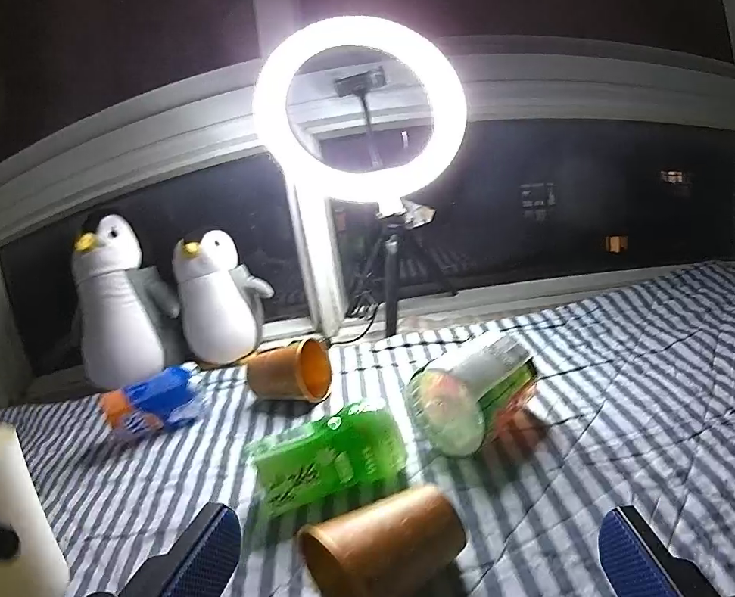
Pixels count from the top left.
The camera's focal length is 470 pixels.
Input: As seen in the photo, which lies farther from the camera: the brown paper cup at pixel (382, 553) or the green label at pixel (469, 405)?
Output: The green label is deeper.
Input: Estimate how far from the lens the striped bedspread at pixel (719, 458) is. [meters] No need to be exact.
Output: It's 0.29 meters away.
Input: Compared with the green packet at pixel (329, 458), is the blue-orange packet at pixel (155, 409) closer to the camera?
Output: No
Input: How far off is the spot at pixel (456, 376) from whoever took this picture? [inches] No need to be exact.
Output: The camera is 14 inches from the spot at pixel (456, 376).
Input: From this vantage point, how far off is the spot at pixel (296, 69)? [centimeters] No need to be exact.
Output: The depth is 53 centimeters.
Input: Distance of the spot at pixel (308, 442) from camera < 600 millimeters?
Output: Yes
